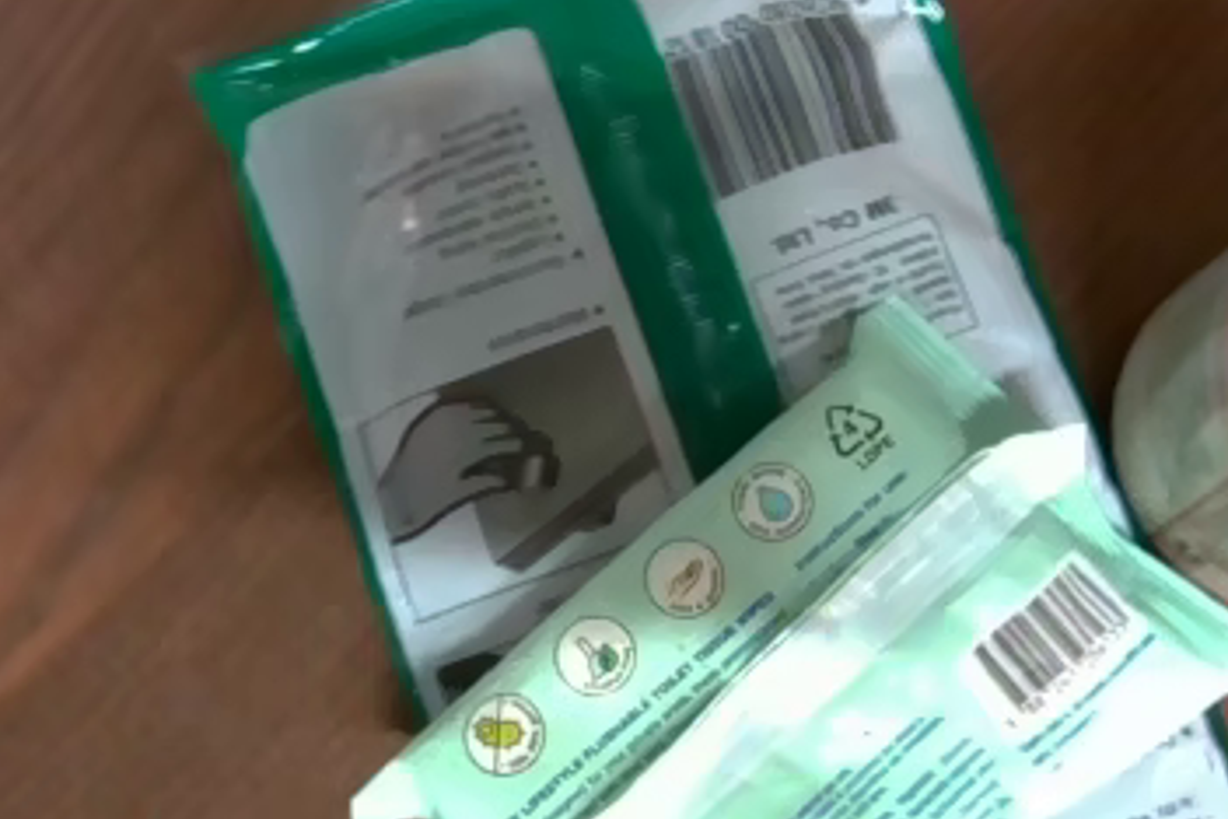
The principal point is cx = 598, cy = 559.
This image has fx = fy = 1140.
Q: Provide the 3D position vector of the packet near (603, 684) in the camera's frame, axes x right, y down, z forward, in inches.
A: (0.0, 0.8, 7.2)
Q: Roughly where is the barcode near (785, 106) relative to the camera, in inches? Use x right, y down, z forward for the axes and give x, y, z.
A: (1.3, -3.3, 8.2)
